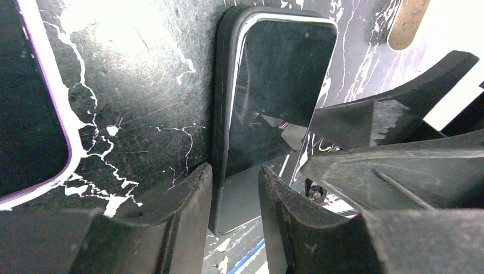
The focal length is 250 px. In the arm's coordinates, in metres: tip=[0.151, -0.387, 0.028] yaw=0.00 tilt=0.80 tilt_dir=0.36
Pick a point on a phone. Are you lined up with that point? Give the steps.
Phone: pixel (39, 134)
Going straight down, the gripper lands at: (233, 168)
Gap right in the image: about -0.077 m
Gap up in the image: about 0.062 m
Image right, in the arm's axes = (cos(yaw), sin(yaw)) = (cos(0.00), sin(0.00)) = (1.000, 0.000)
Image up, in the arm's axes = (-sin(yaw), cos(yaw)) = (0.000, 1.000)
Move = gap right * image right + gap up * image up = -0.077 * (1.000, 0.000) + 0.062 * (0.000, 1.000) = (-0.077, 0.062) m
Target = tip + move = (0.151, -0.387) + (-0.077, 0.062) = (0.074, -0.325) m
Length of the move = sqrt((-0.077)^2 + 0.062^2) = 0.099 m
Lined up (within 0.02 m)? 0.099 >= 0.02, so no
